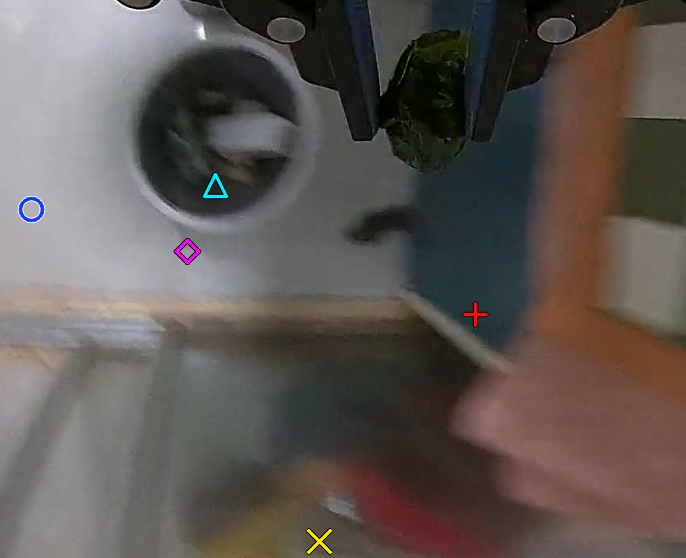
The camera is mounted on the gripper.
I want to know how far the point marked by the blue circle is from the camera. 31.2 in
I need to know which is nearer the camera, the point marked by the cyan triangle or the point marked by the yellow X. The point marked by the yellow X
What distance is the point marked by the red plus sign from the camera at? 25.1 in
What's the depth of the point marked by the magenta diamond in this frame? 34.4 in
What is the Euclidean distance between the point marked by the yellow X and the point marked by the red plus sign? 14.0 in
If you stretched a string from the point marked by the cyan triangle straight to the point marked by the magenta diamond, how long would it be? 7.7 in
